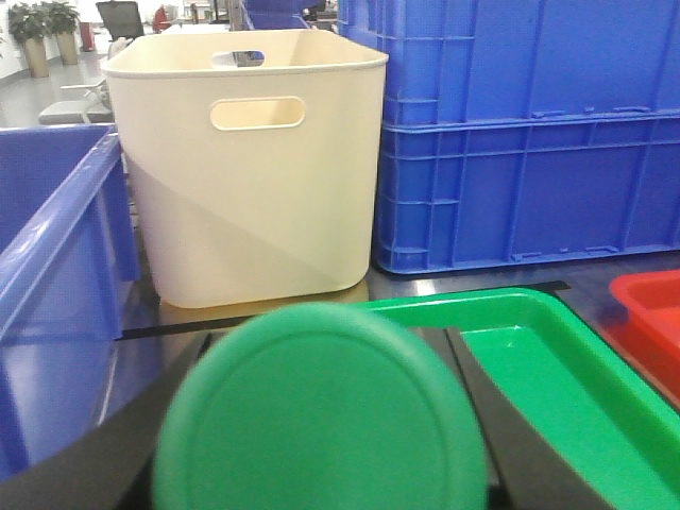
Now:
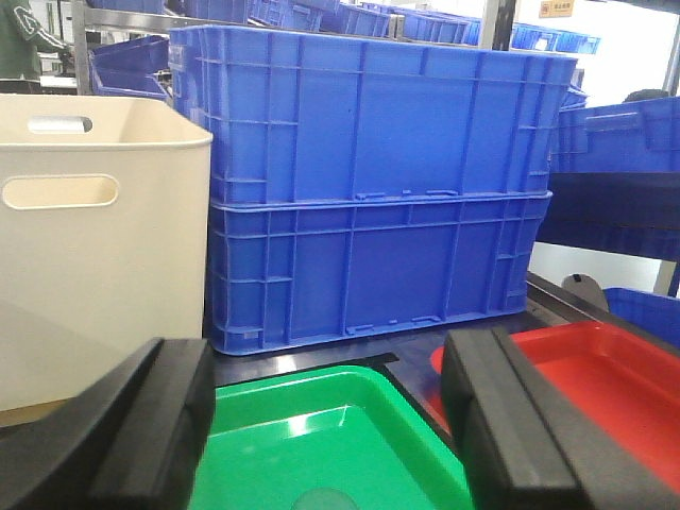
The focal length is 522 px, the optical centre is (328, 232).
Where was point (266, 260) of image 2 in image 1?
[433, 182]
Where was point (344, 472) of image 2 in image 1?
[518, 385]
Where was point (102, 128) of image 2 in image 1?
[273, 58]
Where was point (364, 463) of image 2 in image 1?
[539, 380]
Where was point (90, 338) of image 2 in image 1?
[278, 248]
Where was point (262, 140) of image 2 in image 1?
[436, 58]
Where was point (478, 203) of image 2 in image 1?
[674, 121]
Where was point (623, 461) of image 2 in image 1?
out of view
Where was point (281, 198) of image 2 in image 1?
[452, 118]
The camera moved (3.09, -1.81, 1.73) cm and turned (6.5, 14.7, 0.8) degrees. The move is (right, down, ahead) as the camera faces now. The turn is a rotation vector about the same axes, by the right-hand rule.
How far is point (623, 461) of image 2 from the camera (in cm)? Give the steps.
In image 1: out of view, so can't triangulate
Depth ≈ 7.1 cm
